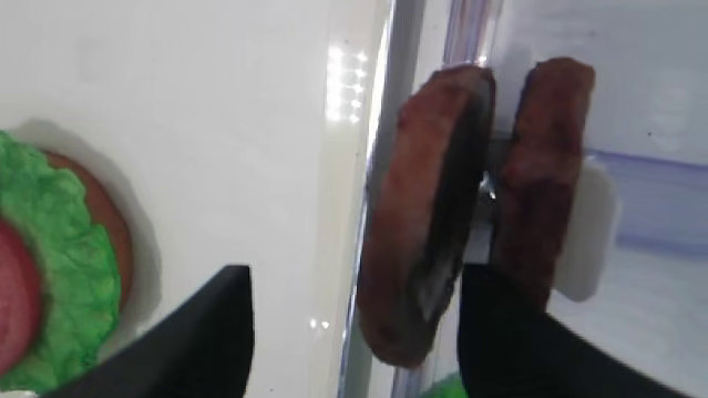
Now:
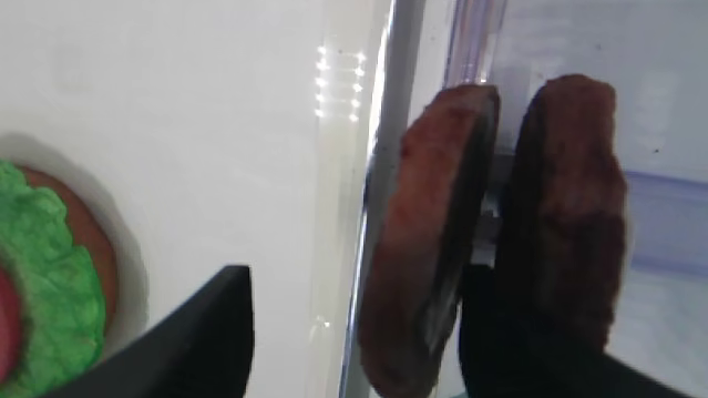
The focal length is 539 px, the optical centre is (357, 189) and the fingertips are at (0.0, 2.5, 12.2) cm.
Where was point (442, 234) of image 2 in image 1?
[434, 199]
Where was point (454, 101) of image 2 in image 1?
[448, 79]
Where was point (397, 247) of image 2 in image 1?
[392, 211]
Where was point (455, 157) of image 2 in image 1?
[447, 129]
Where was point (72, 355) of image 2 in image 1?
[89, 329]
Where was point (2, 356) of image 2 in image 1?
[23, 330]
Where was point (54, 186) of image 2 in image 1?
[74, 169]
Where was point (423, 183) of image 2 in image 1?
[417, 152]
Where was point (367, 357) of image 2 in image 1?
[365, 319]
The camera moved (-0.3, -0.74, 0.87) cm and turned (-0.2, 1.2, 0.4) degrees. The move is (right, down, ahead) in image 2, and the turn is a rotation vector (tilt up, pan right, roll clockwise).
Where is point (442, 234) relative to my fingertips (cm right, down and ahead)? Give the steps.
Same point in image 1: (434, 199)
Lens distortion: small
With the camera's turn undone = (434, 199) rotated by (0.2, -1.2, -0.4) degrees = (423, 197)
Parallax in y = 197 - 234 = -37 px
Pixels from centre = 197 - 189 = 8 px
Depth = (focal length × move down - pixels from centre × move ahead) / parallax = (539 × (-0.74) - 8 × 0.87) / (-37) = (-398.86 - 6.96) / (-37) = -405.82 / (-37) = 11.0 cm
Right of the camera = (x - centre x) × depth / focal length = (442 - 357) × 11.0 / 539 = 1.7 cm
Down from the camera = (y - centre y) × depth / focal length = (234 - 189) × 11.0 / 539 = 0.9 cm
From the fingertips = (right, down, depth) - fingertips = (1.7, 0.9, 11.0) - (0.0, 2.5, 12.2) = (1.7, -1.6, -1.2) cm
Between the fingers? no
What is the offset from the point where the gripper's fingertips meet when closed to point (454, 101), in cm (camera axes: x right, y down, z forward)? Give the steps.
Same point in image 1: (448, 79)
Lens distortion: small
With the camera's turn undone = (448, 79) rotated by (0.2, -1.2, -0.4) degrees = (436, 77)
Parallax in y = 77 - 101 = -24 px
Pixels from centre = 77 - 189 = -112 px
Depth = (focal length × move down - pixels from centre × move ahead) / parallax = (539 × (-0.74) - (-112) × 0.87) / (-24) = (-398.86 - (-97.44)) / (-24) = -301.42 / (-24) = 12.6 cm
Right of the camera = (x - centre x) × depth / focal length = (454 - 357) × 12.6 / 539 = 2.3 cm
Down from the camera = (y - centre y) × depth / focal length = (101 - 189) × 12.6 / 539 = -2.1 cm
From the fingertips = (right, down, depth) - fingertips = (2.3, -2.1, 12.6) - (0.0, 2.5, 12.2) = (2.3, -4.6, 0.4) cm
Between the fingers? no
